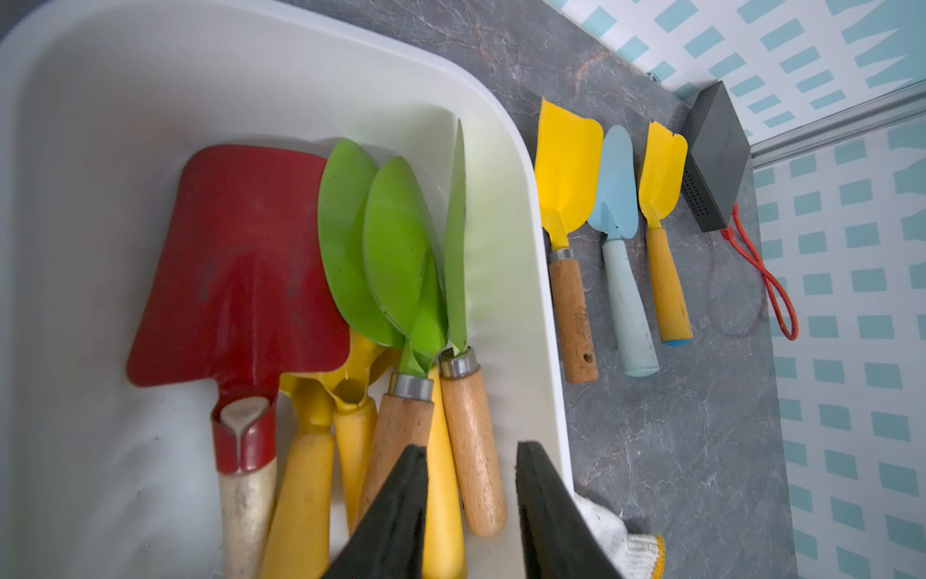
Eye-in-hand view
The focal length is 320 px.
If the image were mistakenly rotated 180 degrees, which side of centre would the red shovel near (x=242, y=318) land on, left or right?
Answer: right
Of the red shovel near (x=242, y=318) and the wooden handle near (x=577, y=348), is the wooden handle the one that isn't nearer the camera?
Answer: yes
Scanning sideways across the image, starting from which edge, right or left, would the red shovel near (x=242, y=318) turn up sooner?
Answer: left
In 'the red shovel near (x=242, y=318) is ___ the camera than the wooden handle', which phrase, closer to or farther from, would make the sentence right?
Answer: closer to
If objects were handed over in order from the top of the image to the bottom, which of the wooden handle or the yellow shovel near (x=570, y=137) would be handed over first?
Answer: the yellow shovel
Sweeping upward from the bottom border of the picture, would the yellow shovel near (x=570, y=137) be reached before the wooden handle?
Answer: no
